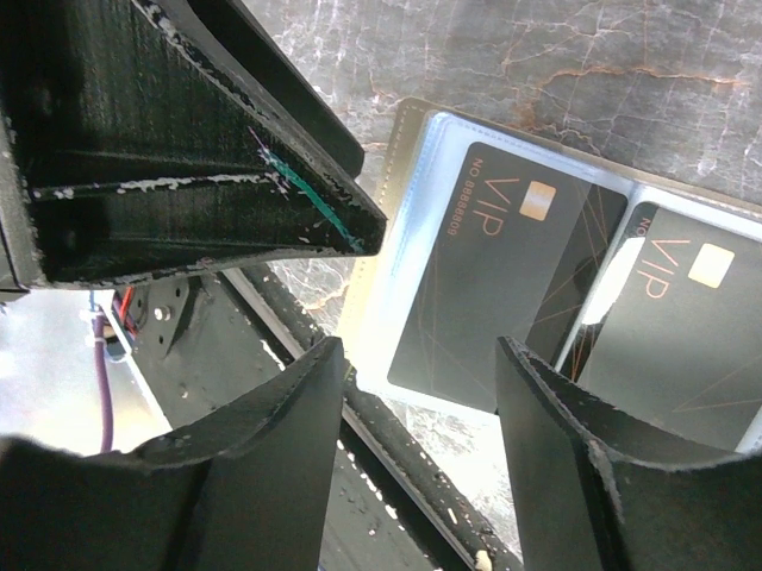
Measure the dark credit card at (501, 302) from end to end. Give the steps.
Actual size ≈ 8.4 cm
Opposite edges: (465, 404), (551, 167)
Size in the image = √((551 - 465)² + (404 - 167)²) = 252 px
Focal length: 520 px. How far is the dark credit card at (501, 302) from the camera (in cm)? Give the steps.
Depth = focal length · actual size / size in the image = 520 · 8.4 / 252 = 17.3 cm
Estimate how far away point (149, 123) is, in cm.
10.7
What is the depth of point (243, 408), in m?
0.09
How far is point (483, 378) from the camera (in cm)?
17.7
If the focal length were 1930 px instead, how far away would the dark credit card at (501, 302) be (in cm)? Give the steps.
Depth = focal length · actual size / size in the image = 1930 · 8.4 / 252 = 64.3 cm
